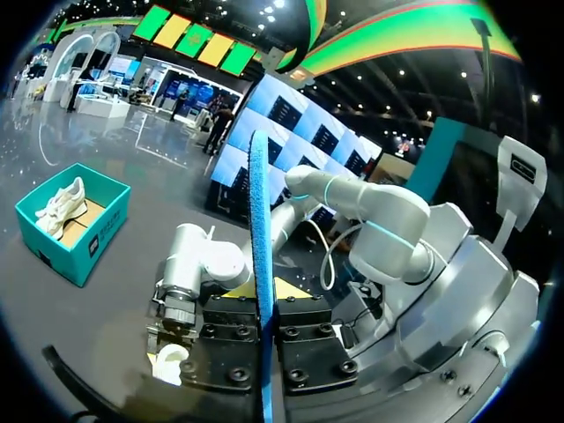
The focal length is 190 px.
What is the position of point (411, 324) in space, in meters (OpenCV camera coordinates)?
(0.370, 0.309, 0.325)

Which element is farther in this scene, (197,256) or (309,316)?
(197,256)

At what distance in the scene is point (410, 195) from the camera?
10.38 inches

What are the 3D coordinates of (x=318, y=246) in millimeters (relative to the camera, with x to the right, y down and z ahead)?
(827, 680, 3391)

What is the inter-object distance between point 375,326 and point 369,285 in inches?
26.45

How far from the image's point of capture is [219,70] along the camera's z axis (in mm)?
5408

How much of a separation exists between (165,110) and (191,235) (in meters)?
7.680

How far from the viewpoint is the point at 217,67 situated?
5.282 m

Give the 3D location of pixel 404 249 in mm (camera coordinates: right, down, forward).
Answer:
(233, 72, 271)

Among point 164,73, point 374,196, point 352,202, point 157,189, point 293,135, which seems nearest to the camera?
point 374,196

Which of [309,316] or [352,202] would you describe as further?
[352,202]

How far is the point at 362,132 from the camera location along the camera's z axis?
6.886m

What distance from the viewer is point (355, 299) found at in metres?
1.035

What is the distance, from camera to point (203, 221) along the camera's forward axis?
863 millimetres

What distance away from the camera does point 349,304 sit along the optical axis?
1078mm

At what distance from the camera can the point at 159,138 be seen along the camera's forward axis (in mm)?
3933

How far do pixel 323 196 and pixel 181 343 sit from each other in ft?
1.644

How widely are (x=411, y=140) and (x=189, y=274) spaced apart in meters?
9.025

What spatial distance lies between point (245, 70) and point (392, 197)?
7.822m

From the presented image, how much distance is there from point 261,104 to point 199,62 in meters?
6.106

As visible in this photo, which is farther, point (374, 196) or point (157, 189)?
point (157, 189)

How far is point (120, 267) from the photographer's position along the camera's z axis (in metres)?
0.397

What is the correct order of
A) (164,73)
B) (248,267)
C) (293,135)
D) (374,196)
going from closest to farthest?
1. (374,196)
2. (248,267)
3. (293,135)
4. (164,73)
